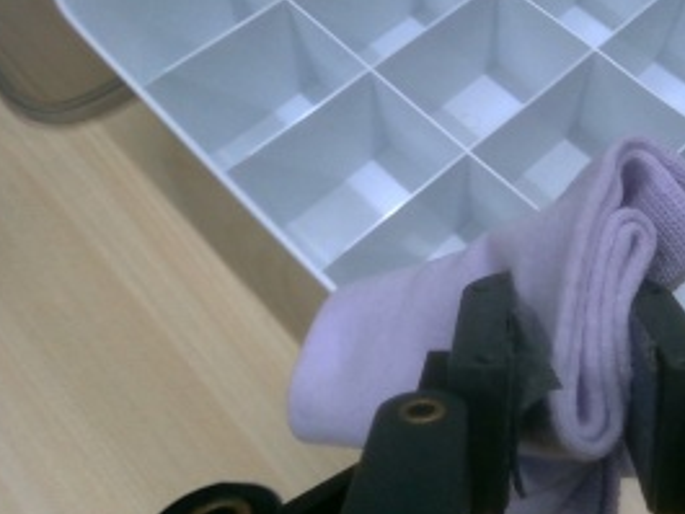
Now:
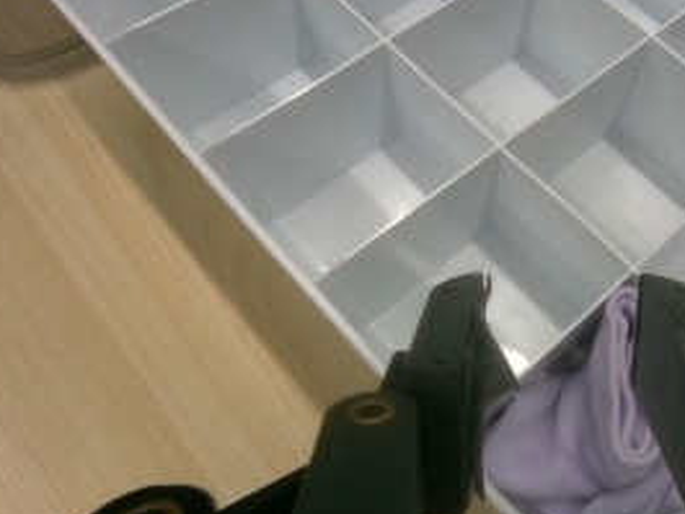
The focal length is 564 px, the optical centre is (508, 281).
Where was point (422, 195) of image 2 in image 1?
[408, 194]
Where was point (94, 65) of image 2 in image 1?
[127, 104]
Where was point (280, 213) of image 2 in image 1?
[292, 217]
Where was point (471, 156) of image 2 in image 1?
[445, 161]
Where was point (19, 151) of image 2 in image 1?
[71, 180]
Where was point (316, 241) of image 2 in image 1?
[322, 238]
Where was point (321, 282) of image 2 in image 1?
[327, 272]
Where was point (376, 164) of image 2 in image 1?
[369, 171]
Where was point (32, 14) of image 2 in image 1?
[72, 63]
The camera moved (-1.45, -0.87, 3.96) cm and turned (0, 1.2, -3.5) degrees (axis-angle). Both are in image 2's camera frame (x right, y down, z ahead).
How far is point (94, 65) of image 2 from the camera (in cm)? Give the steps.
Same point in image 1: (127, 104)
Lens distortion: small
Without the rotation = (127, 104) rotated by (0, -1.2, 3.5) degrees = (121, 78)
Parallax in x = 121 - 94 = 27 px
Pixels from centre = 121 - 508 = -387 px
Depth = (focal length * move right - pixels from centre * move ahead) / parallax = (564 * (-1.45) - (-387) * 3.96) / 27 = (-817.8 - (-1532.52)) / 27 = 714.72 / 27 = 26.5 cm
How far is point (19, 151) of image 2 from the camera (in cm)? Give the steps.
Same point in image 1: (71, 180)
Lens distortion: small
Without the rotation = (71, 180) rotated by (0, -1.2, 3.5) degrees = (59, 151)
Parallax in x = 59 - 19 = 40 px
Pixels from centre = 59 - 508 = -449 px
Depth = (focal length * move right - pixels from centre * move ahead) / parallax = (564 * (-1.45) - (-449) * 3.96) / 40 = (-817.8 - (-1778.04)) / 40 = 960.24 / 40 = 24.0 cm
